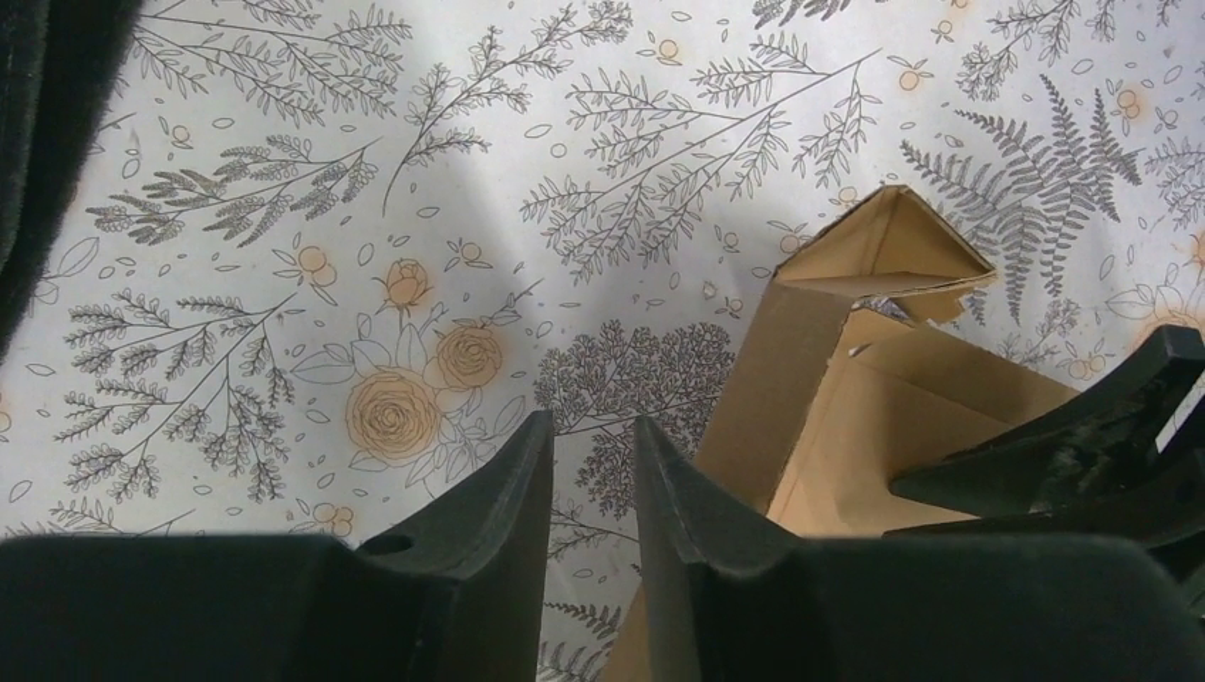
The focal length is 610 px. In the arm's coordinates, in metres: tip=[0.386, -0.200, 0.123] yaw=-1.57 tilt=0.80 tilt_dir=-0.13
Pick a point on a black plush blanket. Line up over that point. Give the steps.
Black plush blanket: pixel (64, 36)
Where the gripper would land: (565, 368)
Offset right in the picture ≈ -0.183 m
Offset up in the picture ≈ 0.125 m
Picture right, in the arm's axes = (cos(yaw), sin(yaw)) = (cos(-1.57), sin(-1.57)) = (0.001, -1.000)
Picture up, in the arm's axes = (-sin(yaw), cos(yaw)) = (1.000, 0.001)
Move = offset right × picture right + offset up × picture up = -0.183 × (0.001, -1.000) + 0.125 × (1.000, 0.001) = (0.125, 0.183) m
New position = tip + move = (0.386, -0.200) + (0.125, 0.183) = (0.511, -0.017) m
Length of the move = √(0.125² + 0.183²) = 0.222 m
Lined up to begin with (within 0.02 m)? 0.222 ≥ 0.02, so no
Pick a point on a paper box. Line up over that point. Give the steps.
Paper box: pixel (860, 397)
Where the gripper would land: (565, 368)
Offset right in the picture ≈ 0.135 m
Offset up in the picture ≈ -0.015 m
Picture right, in the arm's axes = (cos(yaw), sin(yaw)) = (cos(-1.57), sin(-1.57)) = (0.001, -1.000)
Picture up, in the arm's axes = (-sin(yaw), cos(yaw)) = (1.000, 0.001)
Move = offset right × picture right + offset up × picture up = 0.135 × (0.001, -1.000) + (-0.015) × (1.000, 0.001) = (-0.015, -0.135) m
New position = tip + move = (0.386, -0.200) + (-0.015, -0.135) = (0.371, -0.335) m
Length of the move = √((-0.015)² + (-0.135)²) = 0.136 m
Lined up to begin with (within 0.02 m)? 0.136 ≥ 0.02, so no
